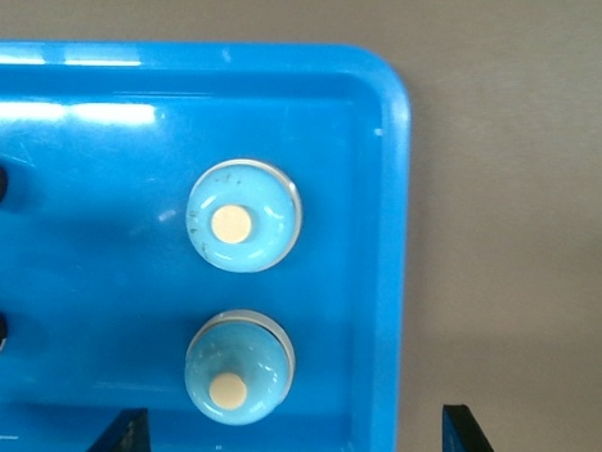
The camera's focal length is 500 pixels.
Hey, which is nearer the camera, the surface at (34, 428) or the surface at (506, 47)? surface at (506, 47)
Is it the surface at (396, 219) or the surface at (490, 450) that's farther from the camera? surface at (396, 219)
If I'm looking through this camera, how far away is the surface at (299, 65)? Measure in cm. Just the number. 25.1
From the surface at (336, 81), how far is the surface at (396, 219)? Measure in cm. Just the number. 7.8
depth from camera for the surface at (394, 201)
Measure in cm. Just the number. 25.7
